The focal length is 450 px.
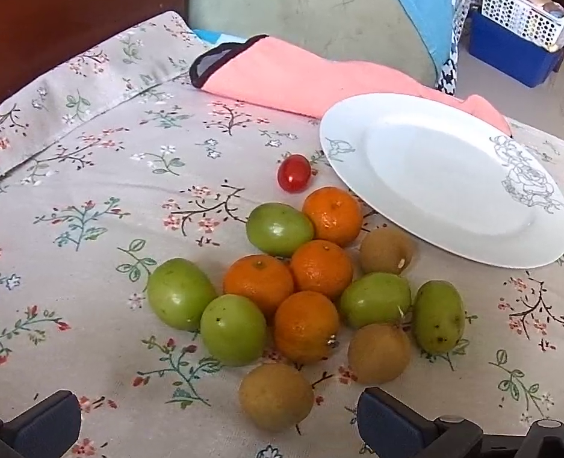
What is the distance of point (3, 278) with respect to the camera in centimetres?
20.5

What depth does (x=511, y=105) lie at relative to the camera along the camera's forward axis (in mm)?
1365

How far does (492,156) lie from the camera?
35.4cm

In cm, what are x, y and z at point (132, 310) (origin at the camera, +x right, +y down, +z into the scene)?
(-7.1, 3.8, 20.3)

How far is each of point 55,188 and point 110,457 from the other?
0.182 m

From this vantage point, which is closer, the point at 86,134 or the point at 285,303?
the point at 285,303

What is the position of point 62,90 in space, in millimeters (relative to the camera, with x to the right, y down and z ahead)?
(-172, -118, 322)

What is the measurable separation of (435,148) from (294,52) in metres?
0.152

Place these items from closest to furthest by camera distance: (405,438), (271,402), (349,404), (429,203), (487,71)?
1. (405,438)
2. (271,402)
3. (349,404)
4. (429,203)
5. (487,71)

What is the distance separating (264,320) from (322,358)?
1.46 inches

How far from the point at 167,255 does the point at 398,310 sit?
0.397 feet

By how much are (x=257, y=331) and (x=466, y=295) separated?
13.0 centimetres

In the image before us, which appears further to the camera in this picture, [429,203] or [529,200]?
[529,200]

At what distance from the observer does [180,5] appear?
491 mm

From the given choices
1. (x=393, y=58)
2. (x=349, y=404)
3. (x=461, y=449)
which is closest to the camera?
(x=461, y=449)

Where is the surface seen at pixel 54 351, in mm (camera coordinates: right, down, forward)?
(-102, 54, 179)

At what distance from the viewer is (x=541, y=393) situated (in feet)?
0.648

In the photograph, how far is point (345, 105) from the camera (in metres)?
0.351

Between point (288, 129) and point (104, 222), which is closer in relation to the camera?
point (104, 222)

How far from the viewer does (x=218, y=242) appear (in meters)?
0.243

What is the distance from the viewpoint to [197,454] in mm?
157

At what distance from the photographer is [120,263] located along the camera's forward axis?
222 mm

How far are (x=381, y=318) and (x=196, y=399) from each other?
0.089m
